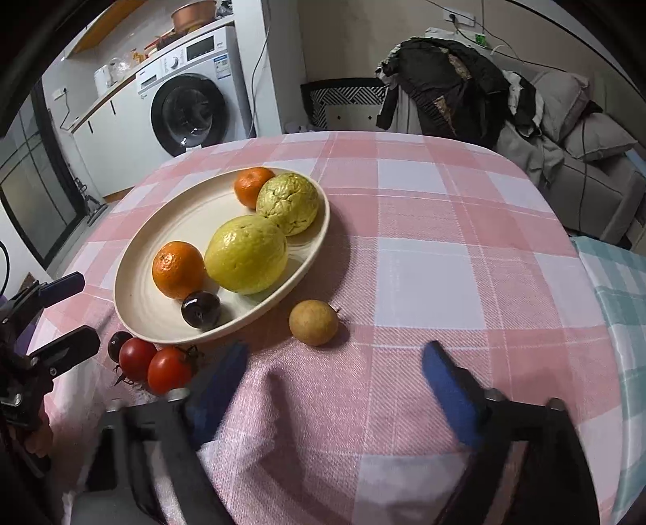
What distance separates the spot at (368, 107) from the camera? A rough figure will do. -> around 1.21 m
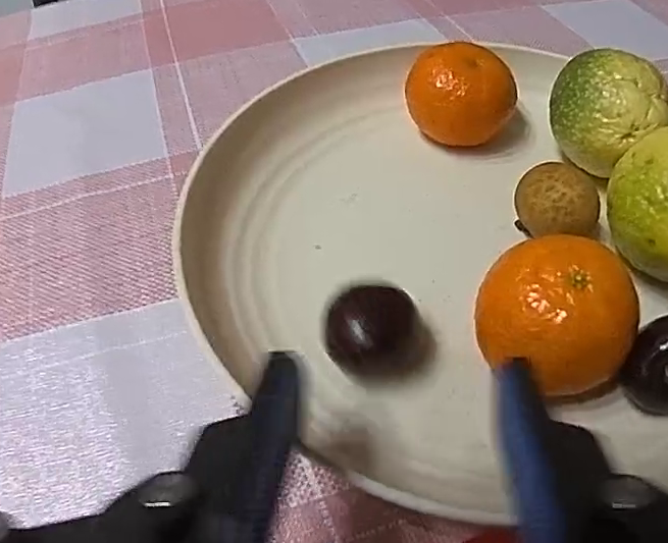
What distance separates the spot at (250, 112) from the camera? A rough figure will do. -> around 0.21 m
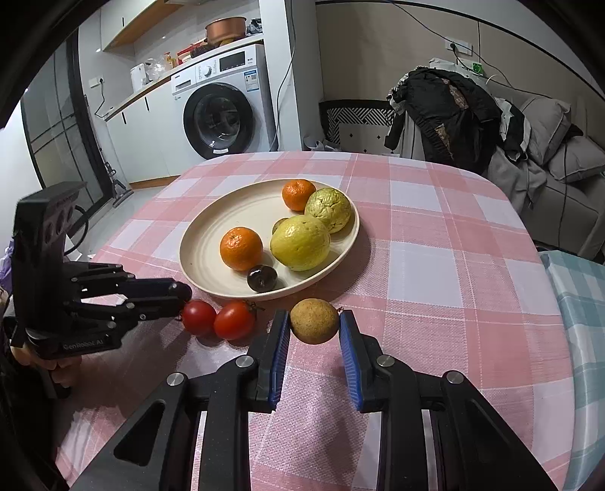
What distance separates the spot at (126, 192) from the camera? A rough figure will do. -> around 1.66 m
